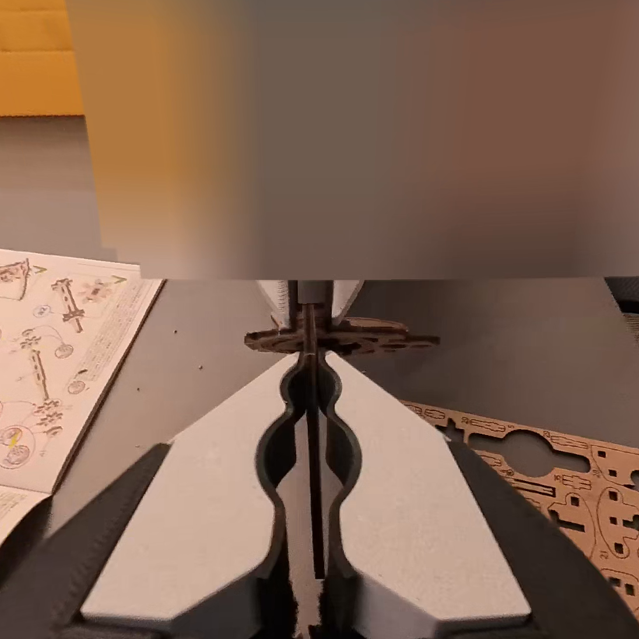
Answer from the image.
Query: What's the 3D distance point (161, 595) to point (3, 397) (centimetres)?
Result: 22.4 centimeters.
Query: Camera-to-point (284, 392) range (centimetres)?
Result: 11.1 centimeters.
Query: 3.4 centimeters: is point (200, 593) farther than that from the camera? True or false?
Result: True.
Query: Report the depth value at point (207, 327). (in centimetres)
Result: 27.2 centimeters.
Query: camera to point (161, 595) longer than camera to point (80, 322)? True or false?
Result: False.
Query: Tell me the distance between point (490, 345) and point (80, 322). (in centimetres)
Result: 23.5 centimeters.
